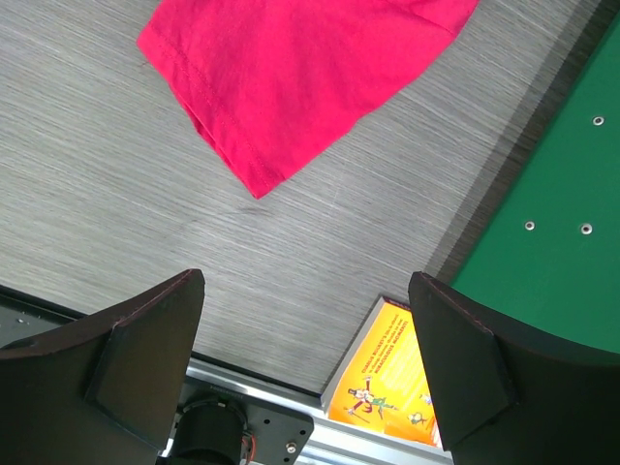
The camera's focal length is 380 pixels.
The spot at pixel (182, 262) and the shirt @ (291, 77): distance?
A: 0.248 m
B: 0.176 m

B

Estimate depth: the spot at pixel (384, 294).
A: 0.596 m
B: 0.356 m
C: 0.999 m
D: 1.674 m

B

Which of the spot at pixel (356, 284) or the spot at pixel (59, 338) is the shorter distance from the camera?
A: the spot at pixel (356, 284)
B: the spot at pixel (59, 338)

B

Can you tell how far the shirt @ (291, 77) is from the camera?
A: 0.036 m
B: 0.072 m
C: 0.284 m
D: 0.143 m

C

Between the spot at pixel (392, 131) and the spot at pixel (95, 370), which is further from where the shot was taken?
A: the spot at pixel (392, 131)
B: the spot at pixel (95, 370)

A

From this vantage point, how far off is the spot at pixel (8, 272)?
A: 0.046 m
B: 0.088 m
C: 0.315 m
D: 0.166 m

C

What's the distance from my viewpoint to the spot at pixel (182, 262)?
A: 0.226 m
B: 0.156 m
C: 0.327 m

C

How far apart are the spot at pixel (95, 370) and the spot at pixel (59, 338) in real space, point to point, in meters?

0.010 m.

